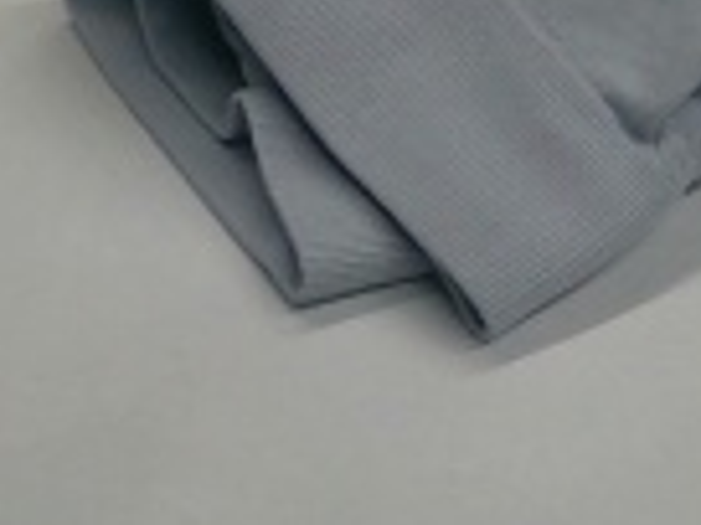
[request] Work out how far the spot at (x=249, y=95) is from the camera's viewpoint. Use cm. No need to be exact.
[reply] 23 centimetres.
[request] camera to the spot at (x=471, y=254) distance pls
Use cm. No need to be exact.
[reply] 21 centimetres.
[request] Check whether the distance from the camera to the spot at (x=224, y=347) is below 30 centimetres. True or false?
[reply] True.
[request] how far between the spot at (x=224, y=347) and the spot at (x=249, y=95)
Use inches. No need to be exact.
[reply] 2 inches.
